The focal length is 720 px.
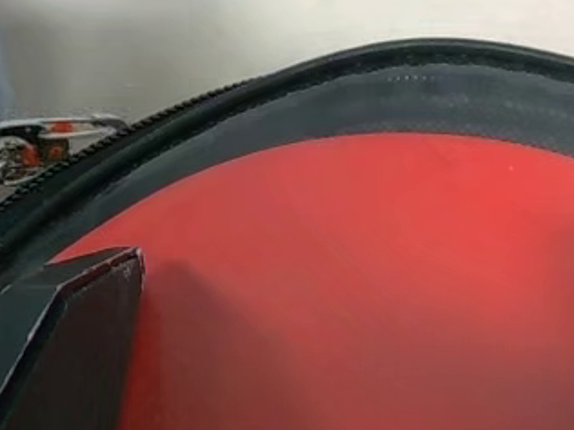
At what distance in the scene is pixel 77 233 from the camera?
0.361ft

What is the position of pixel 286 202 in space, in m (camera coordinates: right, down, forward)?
(0.000, -0.002, 0.114)

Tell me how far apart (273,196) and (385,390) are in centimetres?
3.5

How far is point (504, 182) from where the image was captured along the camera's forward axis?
0.376 feet

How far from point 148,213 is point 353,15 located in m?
0.08

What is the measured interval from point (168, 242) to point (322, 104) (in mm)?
40

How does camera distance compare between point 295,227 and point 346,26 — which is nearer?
point 295,227

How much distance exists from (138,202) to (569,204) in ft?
0.22

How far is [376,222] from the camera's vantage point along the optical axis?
0.364 feet

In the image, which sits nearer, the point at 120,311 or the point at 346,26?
the point at 120,311

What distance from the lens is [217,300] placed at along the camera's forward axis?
103 millimetres

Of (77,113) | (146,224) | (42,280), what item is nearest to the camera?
(42,280)

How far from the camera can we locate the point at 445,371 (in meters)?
0.10

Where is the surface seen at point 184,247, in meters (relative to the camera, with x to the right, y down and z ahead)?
(-0.015, 0.005, 0.108)

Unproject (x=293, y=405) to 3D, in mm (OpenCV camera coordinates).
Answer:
(1, 25, 96)

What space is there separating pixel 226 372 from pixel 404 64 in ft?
0.22

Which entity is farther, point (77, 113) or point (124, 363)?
point (77, 113)

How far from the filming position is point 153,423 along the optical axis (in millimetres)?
93

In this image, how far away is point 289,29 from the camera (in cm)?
16.3

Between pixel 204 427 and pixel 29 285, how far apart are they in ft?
0.10

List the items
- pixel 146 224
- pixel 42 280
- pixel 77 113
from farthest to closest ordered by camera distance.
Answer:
pixel 77 113 > pixel 146 224 > pixel 42 280

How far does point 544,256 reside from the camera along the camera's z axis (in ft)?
0.35

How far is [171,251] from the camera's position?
108 millimetres
